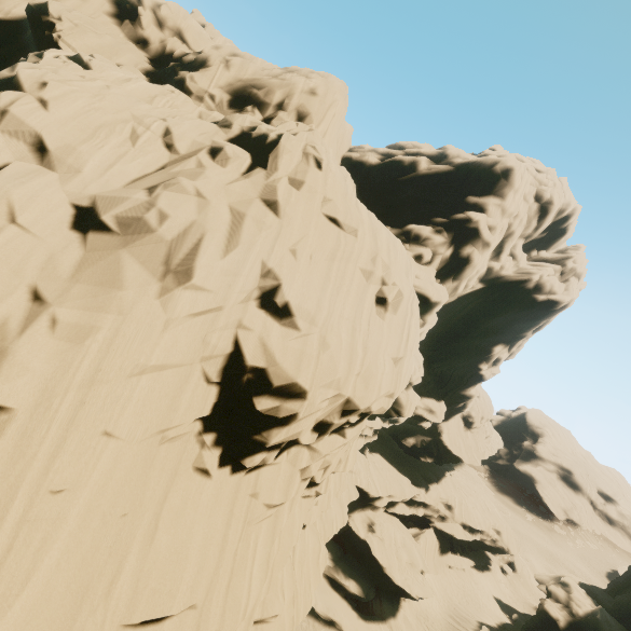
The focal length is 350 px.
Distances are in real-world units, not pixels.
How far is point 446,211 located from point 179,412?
27.0m

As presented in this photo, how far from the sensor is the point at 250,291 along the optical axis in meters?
11.8

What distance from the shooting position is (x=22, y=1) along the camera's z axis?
920 inches

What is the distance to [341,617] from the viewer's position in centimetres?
3084

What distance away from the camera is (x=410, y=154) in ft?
106

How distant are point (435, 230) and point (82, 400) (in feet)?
87.2

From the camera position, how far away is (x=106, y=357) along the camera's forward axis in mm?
8416

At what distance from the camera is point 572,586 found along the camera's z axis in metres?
36.1

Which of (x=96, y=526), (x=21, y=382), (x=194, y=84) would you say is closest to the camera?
(x=21, y=382)

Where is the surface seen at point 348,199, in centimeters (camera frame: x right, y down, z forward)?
(157, -539, 1585)

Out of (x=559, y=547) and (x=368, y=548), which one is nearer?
(x=368, y=548)

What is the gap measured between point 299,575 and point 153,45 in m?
35.5

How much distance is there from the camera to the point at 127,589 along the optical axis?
916 centimetres

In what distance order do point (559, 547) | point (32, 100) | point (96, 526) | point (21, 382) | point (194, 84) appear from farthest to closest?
point (559, 547) → point (194, 84) → point (32, 100) → point (96, 526) → point (21, 382)

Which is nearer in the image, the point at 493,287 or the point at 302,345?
the point at 302,345

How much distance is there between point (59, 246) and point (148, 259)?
2.44 metres

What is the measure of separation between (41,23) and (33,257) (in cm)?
2091

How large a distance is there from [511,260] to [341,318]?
28708 mm

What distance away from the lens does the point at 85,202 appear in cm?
1101

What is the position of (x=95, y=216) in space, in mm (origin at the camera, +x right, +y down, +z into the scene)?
(-6733, -3056, 10750)

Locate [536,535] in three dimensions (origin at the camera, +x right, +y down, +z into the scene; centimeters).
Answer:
(4432, 4392, 6815)

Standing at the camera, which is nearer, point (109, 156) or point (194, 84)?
point (109, 156)

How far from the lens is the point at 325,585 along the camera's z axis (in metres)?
33.4
